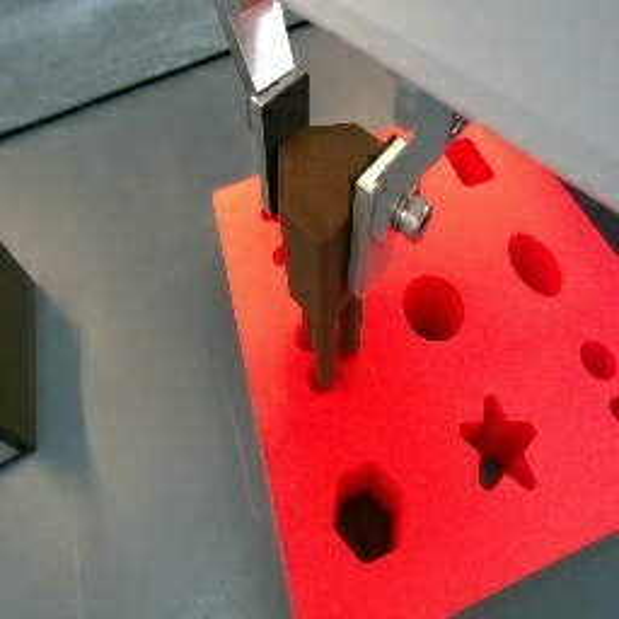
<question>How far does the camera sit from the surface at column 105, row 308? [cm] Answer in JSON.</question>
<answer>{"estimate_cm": 29.8}</answer>
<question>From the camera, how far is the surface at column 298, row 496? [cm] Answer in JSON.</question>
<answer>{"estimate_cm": 18.3}</answer>
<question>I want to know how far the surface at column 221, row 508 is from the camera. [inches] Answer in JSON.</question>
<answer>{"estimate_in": 9.0}</answer>
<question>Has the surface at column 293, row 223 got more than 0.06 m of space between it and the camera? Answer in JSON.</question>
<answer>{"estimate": true}</answer>
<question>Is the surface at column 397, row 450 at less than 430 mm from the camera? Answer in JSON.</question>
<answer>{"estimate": true}</answer>
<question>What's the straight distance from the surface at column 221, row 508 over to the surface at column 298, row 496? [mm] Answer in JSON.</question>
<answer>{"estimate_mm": 71}</answer>
